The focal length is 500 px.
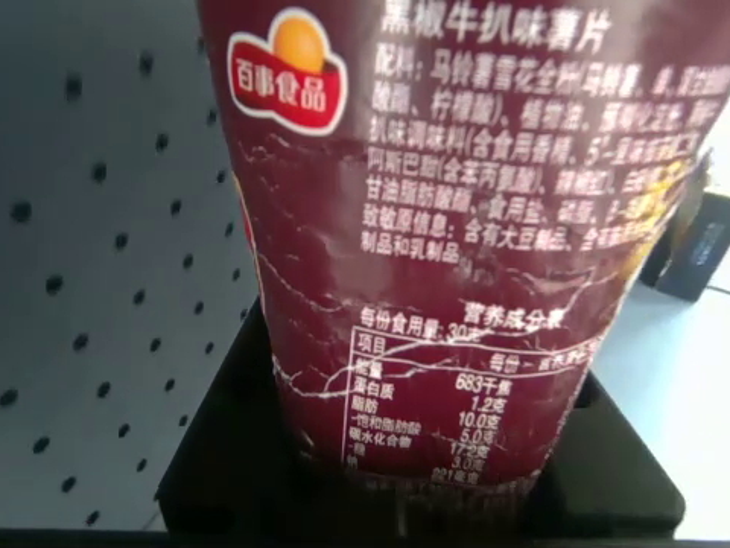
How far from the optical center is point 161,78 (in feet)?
0.49

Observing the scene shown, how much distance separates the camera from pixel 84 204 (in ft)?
0.46

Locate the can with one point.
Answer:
(457,229)

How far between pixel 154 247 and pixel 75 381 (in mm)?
51

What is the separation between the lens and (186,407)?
8.54 inches

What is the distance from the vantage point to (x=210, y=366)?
0.734 feet

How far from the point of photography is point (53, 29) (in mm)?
117

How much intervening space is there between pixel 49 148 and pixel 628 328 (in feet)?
1.45

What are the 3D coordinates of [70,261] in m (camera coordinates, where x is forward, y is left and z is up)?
(0.142, 0.086, 0.004)

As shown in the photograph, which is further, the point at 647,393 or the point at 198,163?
the point at 647,393

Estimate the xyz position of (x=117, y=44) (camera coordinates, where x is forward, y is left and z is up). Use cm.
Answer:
(13.3, 6.7, 6.2)

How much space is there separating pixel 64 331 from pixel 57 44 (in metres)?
0.08

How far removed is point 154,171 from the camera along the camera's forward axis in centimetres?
15.9

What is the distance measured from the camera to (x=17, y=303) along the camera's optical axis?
131 millimetres

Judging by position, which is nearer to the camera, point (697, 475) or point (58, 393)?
point (58, 393)

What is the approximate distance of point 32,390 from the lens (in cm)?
14.4

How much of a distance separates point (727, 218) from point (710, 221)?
0.036 feet

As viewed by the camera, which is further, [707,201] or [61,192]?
[707,201]
